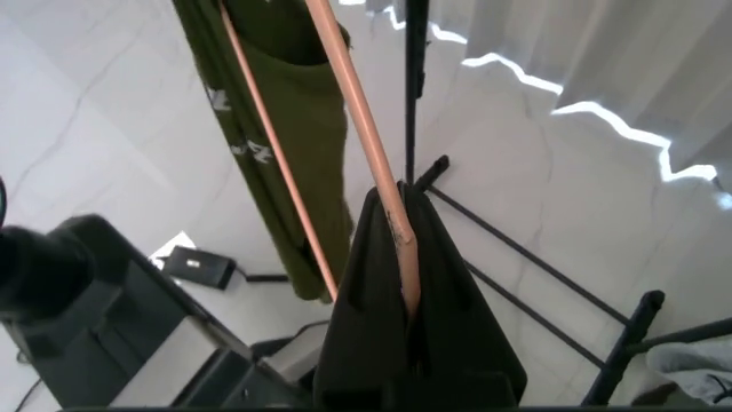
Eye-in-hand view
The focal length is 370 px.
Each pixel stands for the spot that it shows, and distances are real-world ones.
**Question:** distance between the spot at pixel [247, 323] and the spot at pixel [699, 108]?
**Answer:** 146.4 cm

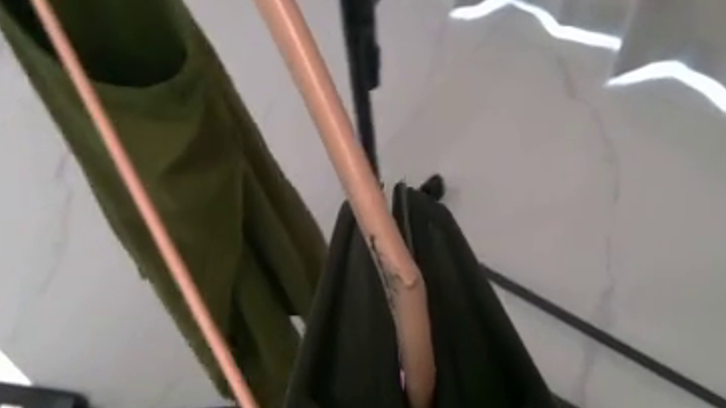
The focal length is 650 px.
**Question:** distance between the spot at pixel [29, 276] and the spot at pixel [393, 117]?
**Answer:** 81.6 cm

